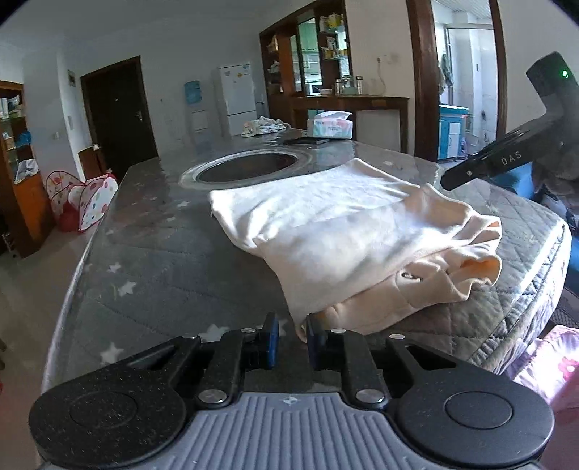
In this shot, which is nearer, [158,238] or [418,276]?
[418,276]

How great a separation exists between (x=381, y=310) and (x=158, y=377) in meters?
0.15

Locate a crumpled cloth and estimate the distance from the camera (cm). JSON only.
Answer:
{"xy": [262, 125], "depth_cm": 104.4}

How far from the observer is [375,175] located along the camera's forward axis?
0.43 meters

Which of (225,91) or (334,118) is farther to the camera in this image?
(225,91)

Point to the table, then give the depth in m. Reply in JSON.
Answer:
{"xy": [152, 253], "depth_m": 0.307}

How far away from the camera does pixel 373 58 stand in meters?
2.00

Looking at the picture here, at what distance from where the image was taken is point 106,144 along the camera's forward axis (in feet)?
11.09

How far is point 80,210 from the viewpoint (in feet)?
7.36

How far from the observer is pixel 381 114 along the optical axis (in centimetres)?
227.9

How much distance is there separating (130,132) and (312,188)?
4511mm

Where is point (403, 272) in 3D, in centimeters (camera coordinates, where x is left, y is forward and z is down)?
(-9.1, 20.5, 1.5)

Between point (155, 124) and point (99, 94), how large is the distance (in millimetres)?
1200

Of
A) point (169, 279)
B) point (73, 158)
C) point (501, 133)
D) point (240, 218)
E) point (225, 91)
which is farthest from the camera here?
point (225, 91)

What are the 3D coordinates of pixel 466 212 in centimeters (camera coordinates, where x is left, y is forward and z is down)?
(-20.0, 25.6, -4.7)

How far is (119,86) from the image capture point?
300.7 centimetres

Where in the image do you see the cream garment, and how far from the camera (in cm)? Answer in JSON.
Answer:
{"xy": [347, 231], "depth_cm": 24.7}

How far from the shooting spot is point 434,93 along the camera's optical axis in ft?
5.96

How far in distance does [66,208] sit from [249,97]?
309.1 centimetres

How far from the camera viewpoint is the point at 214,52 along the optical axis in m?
3.35
